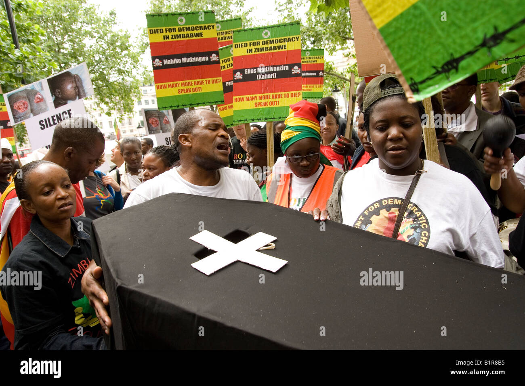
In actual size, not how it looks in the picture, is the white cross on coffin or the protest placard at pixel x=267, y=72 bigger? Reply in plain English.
That would be the protest placard.
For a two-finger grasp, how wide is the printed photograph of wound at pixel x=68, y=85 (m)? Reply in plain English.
roughly 0.27 m
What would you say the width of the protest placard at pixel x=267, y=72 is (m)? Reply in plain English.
That'd be about 0.38 m.
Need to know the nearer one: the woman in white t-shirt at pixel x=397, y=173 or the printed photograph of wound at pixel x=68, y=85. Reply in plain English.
The woman in white t-shirt is the nearer one.
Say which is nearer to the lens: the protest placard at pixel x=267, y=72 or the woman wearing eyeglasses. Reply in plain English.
I'd say the woman wearing eyeglasses.
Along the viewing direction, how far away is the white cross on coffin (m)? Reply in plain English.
Looks like 0.99 m.
